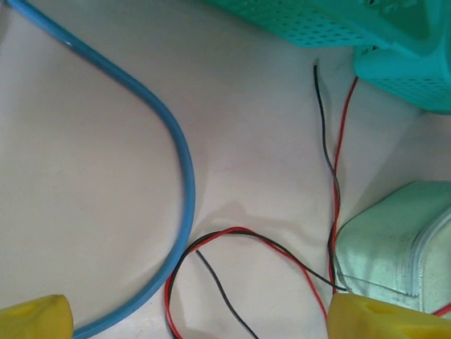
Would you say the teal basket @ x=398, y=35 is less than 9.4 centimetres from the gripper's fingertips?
No
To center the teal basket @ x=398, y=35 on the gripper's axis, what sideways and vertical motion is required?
Right: 13.5 centimetres / up: 7.6 centimetres
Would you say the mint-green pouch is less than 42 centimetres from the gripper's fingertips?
Yes
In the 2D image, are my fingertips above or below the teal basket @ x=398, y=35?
Below
